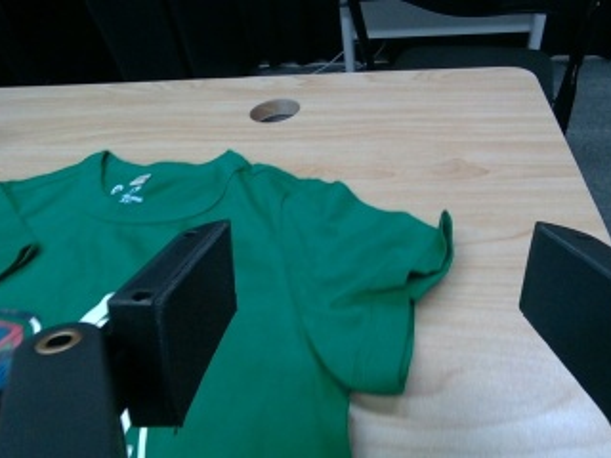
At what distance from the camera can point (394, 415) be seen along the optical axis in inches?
6.91

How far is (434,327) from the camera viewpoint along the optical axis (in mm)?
204

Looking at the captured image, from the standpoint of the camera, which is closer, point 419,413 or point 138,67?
point 419,413

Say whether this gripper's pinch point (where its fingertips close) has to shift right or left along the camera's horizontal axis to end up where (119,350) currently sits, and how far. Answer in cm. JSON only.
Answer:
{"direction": "left", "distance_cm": 4.7}

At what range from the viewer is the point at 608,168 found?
4.117ft

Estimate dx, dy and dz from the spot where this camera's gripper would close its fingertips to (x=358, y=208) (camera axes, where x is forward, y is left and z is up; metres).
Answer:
(0.162, -0.018, 0.020)

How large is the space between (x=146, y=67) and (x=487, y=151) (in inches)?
60.85

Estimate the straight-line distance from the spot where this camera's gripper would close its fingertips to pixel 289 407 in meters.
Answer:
0.105

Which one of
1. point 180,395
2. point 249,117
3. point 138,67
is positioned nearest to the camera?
point 180,395

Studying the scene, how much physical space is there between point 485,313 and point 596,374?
0.139m

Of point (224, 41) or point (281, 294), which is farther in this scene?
point (224, 41)

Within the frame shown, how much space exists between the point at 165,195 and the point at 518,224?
25.0cm

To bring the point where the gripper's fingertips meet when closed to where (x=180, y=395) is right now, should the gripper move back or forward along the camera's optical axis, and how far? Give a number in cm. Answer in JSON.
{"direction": "back", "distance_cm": 3.9}

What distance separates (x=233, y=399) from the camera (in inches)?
7.51

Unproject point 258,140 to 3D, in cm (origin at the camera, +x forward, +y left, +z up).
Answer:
(37.0, 4.0, 7.8)

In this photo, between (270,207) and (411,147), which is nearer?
(270,207)

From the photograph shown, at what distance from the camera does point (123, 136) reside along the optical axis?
41.5 centimetres

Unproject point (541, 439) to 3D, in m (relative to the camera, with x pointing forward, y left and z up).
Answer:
(0.158, -0.094, -0.085)

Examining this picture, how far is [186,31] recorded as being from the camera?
5.206 feet

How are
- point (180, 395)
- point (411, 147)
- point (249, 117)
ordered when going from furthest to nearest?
point (249, 117) → point (411, 147) → point (180, 395)

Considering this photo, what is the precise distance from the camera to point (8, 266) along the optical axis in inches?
11.13

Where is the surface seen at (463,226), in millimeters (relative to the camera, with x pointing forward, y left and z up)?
(252, -99, 2)

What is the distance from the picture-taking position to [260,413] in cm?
18.4

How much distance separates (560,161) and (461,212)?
95mm

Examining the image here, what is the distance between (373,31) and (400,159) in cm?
172.4

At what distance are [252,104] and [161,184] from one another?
0.145 metres

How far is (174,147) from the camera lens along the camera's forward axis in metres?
0.382
